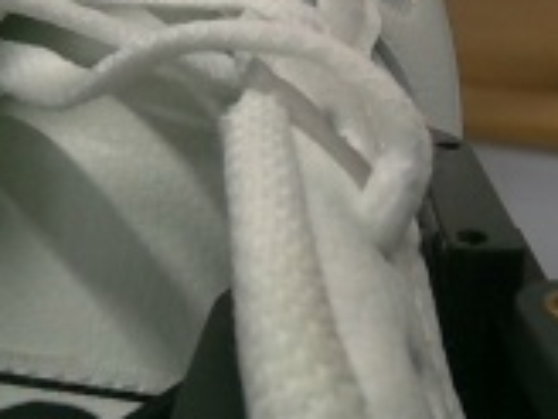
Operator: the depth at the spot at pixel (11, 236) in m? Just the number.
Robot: 0.104
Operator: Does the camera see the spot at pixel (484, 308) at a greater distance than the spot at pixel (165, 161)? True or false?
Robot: false
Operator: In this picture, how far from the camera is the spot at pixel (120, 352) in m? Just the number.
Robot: 0.100
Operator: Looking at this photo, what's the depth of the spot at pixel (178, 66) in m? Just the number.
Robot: 0.097
